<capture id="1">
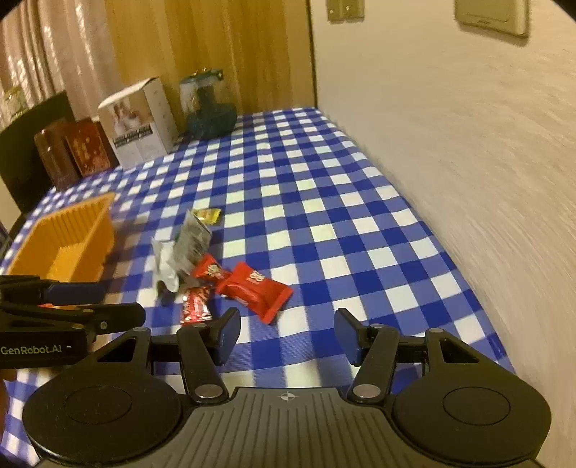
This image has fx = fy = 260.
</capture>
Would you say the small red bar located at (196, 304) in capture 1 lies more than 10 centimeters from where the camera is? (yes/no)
Yes.
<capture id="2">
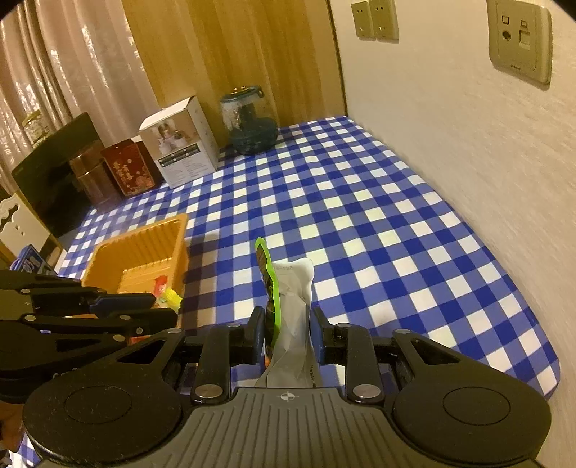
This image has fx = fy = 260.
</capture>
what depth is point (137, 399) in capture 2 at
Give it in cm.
4.7
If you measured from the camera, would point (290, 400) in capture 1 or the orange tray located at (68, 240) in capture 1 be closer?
point (290, 400) in capture 1
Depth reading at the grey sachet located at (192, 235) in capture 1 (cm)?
29.0
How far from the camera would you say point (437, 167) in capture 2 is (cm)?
39.6
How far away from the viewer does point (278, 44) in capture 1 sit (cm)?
53.8
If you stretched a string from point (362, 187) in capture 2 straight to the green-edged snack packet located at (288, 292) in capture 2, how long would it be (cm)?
37.5
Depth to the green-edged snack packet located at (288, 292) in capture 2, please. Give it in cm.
14.5
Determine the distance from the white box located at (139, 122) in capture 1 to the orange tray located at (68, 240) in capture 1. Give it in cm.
30.2
